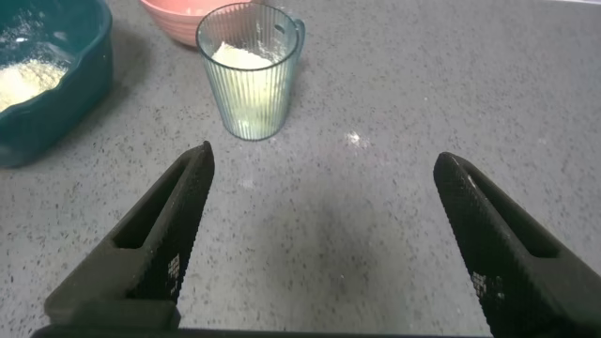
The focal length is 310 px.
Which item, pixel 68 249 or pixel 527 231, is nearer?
pixel 527 231

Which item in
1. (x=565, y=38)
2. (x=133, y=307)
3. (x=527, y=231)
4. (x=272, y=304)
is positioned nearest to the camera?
(x=133, y=307)

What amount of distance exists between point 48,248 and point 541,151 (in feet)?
1.709

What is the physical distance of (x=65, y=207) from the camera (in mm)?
280

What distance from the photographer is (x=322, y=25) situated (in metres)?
0.431

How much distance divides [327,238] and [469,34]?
15.18 inches

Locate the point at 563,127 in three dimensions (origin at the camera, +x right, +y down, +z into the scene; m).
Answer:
(0.332, -0.056, 0.376)

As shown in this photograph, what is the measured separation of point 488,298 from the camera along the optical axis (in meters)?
0.086

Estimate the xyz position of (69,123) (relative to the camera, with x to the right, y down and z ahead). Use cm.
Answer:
(-22.7, -4.9, 30.0)

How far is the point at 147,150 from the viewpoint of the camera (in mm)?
315

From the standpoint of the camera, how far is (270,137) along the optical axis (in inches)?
13.16

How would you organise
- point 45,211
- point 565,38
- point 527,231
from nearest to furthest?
point 527,231 → point 45,211 → point 565,38

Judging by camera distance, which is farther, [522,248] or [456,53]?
[456,53]

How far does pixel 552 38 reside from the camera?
1.514 ft

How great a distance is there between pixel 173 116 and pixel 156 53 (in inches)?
4.11

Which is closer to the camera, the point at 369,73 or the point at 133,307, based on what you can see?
the point at 133,307

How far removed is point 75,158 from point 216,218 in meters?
0.159

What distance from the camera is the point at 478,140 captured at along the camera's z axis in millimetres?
356

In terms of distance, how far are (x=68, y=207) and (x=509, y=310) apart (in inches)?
13.24

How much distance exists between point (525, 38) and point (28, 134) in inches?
24.82

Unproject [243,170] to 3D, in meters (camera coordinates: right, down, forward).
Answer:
(-0.056, -0.002, 0.313)

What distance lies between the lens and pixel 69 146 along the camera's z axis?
12.20 inches

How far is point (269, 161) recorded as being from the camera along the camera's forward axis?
321 mm
